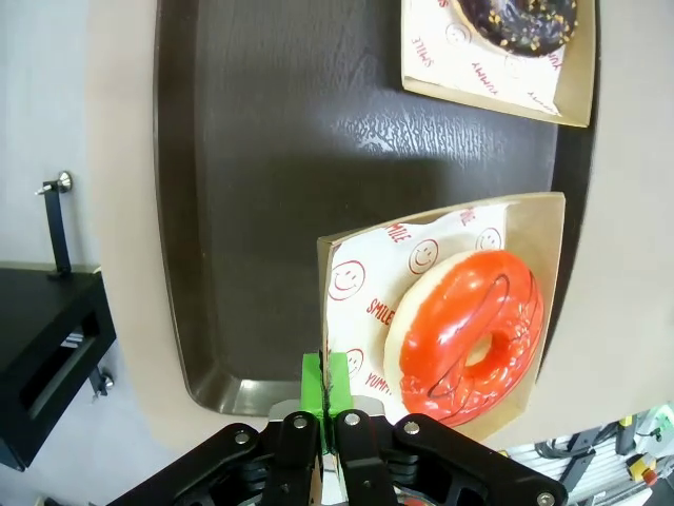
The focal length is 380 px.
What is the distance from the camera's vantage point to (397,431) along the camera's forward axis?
9.7 cm

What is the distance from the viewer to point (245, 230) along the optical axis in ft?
0.82

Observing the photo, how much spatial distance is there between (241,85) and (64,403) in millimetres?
1044

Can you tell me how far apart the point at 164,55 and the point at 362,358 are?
0.649 feet

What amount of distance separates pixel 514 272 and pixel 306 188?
138 millimetres

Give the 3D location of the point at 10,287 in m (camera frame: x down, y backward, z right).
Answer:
(0.098, -0.927, -1.080)

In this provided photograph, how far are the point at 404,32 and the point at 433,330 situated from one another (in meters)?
0.16

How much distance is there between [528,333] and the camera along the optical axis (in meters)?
0.17

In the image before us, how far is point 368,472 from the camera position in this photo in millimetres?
81

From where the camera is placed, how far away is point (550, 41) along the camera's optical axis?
17.9 cm

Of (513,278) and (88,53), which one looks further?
(88,53)

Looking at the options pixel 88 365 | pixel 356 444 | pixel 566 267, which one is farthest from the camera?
pixel 88 365

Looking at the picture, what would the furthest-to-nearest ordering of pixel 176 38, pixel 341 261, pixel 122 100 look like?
1. pixel 122 100
2. pixel 176 38
3. pixel 341 261

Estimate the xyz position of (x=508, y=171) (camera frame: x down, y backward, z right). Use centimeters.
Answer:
(-6.0, -24.2, 12.0)

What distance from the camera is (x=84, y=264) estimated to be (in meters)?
1.09

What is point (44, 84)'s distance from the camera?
0.87 m

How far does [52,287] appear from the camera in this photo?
96.1 centimetres

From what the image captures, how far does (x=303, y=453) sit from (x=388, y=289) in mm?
80

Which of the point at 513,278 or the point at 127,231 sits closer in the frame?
the point at 513,278

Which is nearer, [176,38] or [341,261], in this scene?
[341,261]

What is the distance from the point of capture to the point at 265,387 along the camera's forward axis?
0.959 ft

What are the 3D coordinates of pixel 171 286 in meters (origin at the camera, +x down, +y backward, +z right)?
(0.019, -0.235, -0.108)

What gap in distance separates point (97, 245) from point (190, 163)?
105 millimetres
